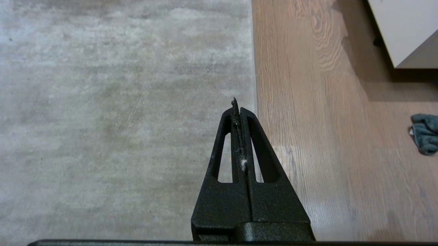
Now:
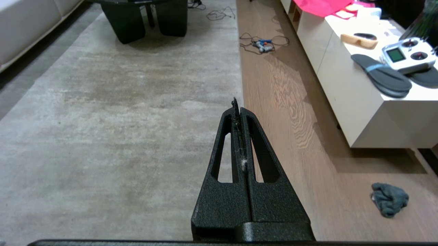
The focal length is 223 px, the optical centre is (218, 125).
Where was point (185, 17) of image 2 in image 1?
out of view
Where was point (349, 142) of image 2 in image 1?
[394, 61]
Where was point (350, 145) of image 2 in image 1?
[395, 65]
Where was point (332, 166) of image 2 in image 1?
[362, 93]
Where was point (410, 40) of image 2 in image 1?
out of view
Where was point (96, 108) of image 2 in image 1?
[57, 20]
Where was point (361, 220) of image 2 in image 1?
[393, 158]
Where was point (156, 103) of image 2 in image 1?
[136, 12]
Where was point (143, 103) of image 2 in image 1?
[118, 12]
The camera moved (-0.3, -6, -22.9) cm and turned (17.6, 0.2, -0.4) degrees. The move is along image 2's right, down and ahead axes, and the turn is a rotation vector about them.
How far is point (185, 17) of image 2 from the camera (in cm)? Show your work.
In image 1: out of view, so can't triangulate
Depth by eye: about 181.6 cm
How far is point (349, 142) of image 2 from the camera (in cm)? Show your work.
In image 1: (394, 61)
Lens distortion: too large to triangulate
Depth by eye: about 101.5 cm
